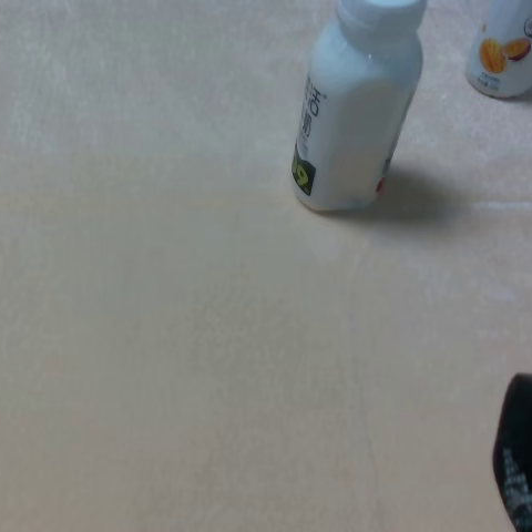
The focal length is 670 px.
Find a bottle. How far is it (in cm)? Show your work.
Pixel: (354, 111)
Edges: (304, 94), (407, 112)
Apparent size = √((407 - 304)² + (112 - 94)²) = 105 px
Actual size ≈ 5.4 cm
Distance = focal length × actual size / apparent size = 670 × 5.4 / 105 = 34.5 cm
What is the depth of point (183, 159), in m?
0.440
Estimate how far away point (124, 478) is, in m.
0.323
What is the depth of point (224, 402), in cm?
34.5
